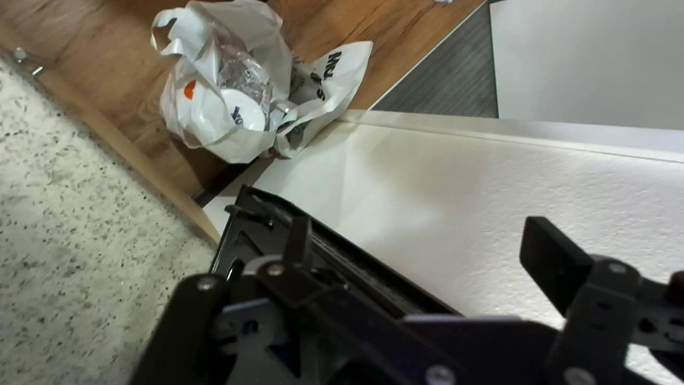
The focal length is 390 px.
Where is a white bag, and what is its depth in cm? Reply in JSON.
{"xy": [262, 111], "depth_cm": 80.9}
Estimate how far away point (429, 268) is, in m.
0.470
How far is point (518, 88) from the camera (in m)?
1.607
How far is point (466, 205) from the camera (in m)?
0.510
